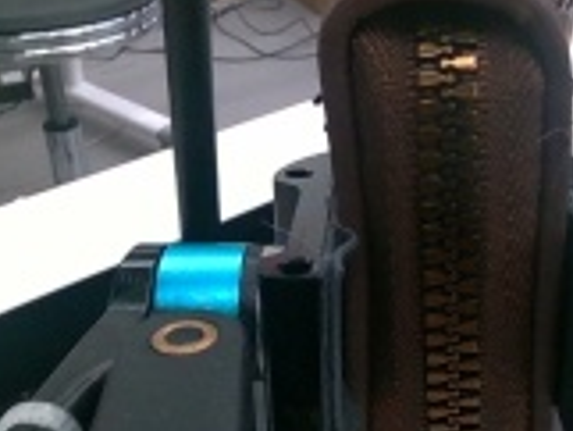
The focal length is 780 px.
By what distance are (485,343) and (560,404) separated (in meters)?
0.01

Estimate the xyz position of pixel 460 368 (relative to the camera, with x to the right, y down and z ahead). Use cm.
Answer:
(2.1, 1.8, 8.9)

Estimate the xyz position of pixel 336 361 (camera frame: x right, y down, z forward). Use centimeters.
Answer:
(0.6, 1.6, 8.5)

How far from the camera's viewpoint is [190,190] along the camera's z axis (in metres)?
0.22

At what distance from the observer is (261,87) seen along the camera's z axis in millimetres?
2020

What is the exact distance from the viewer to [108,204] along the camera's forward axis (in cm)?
34.5

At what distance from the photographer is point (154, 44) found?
7.495 feet

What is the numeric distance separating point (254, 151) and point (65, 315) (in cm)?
16.5

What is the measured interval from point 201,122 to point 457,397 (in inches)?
5.44

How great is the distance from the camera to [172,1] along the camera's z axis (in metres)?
0.20

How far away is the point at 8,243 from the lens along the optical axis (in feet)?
1.04

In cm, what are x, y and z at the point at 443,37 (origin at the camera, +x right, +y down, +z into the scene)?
(1.5, -1.7, 7.1)

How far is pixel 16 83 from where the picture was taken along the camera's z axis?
199.6 cm

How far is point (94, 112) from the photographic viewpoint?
1.82 meters

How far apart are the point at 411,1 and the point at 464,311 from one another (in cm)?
3.5

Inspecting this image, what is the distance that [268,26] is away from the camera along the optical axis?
7.888ft
